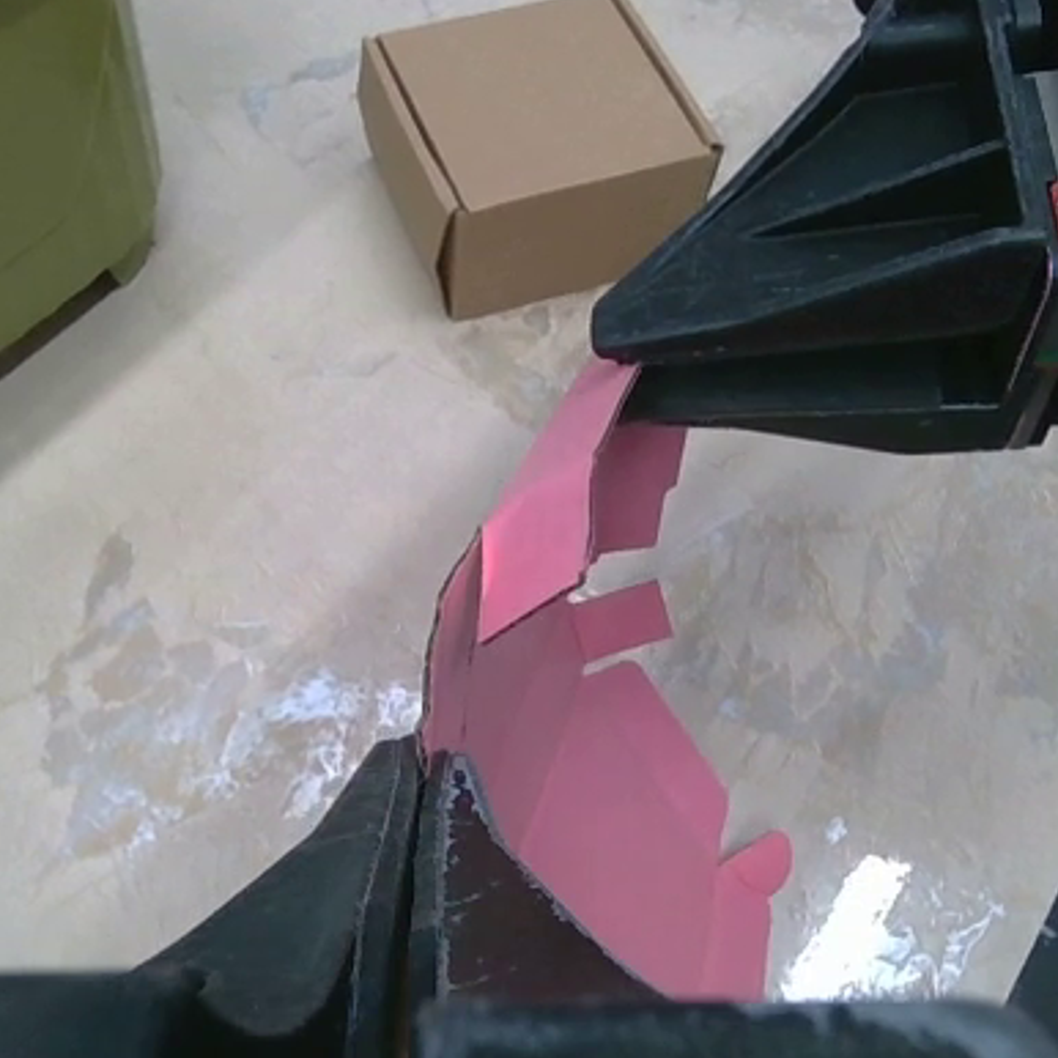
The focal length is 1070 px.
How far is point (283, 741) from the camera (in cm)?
35.9
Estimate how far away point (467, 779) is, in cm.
12.7
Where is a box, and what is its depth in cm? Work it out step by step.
Location: (541, 146)
Endpoints: (510, 9), (580, 288)
Size in the image = sqrt((580 - 510)**2 + (288 - 9)**2) = 288 px
Real size ~ 11.6 cm
Distance = focal length * real size / size in the image = 1070 * 11.6 / 288 = 43.1 cm
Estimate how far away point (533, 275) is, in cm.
43.1
